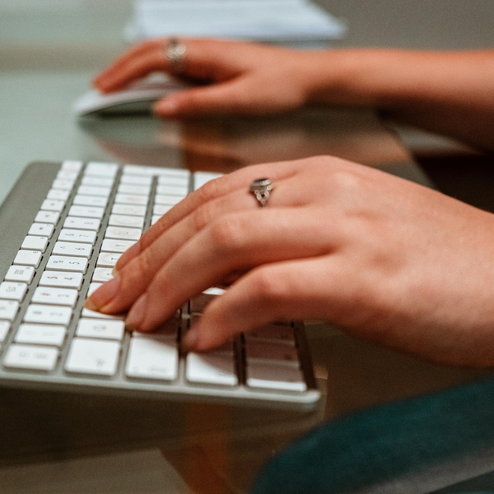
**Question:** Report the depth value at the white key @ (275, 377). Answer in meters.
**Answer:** 0.307 meters

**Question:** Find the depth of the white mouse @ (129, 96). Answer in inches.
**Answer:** 22.4 inches

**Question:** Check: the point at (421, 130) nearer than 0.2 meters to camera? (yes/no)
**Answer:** no

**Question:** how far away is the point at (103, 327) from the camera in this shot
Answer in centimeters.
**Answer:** 31.9 centimeters

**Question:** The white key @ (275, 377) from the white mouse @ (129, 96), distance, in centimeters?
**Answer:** 30.4 centimeters

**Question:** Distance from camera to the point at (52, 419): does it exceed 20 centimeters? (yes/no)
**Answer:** yes

